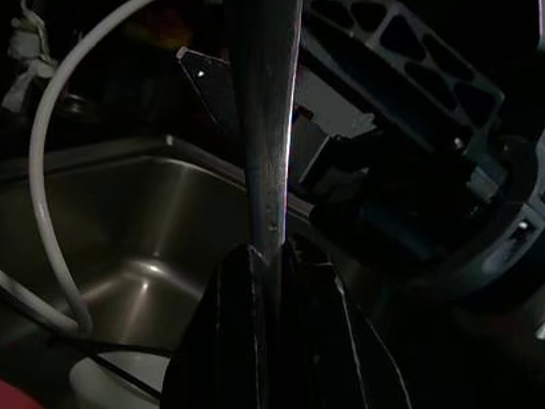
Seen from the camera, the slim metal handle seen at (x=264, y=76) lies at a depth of 4.1 inches.
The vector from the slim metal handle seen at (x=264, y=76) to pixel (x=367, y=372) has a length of 2.3 inches.
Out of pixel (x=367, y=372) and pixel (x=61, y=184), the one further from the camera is pixel (x=61, y=184).
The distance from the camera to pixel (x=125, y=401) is 19.9 inches.
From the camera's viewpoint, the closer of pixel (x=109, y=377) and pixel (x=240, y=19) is pixel (x=240, y=19).
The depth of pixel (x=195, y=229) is 28.0 inches.
